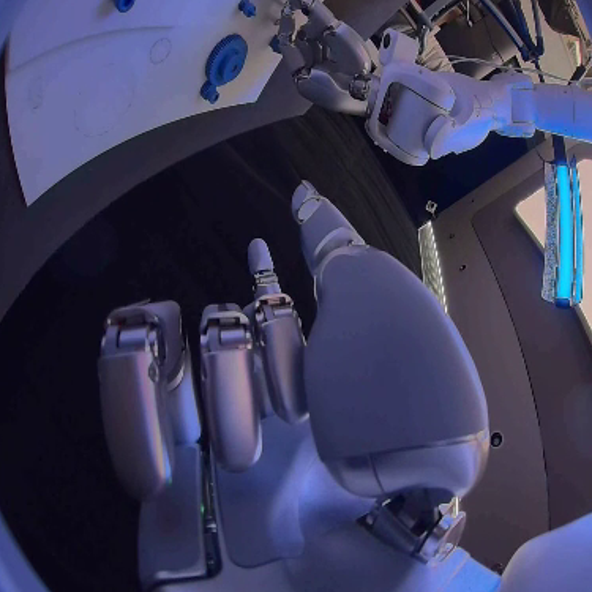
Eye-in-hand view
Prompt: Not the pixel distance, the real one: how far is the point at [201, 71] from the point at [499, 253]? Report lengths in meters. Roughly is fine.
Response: 2.3

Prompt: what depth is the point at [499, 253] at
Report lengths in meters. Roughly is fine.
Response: 1.4

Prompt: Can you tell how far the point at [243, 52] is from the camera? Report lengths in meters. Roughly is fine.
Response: 0.2

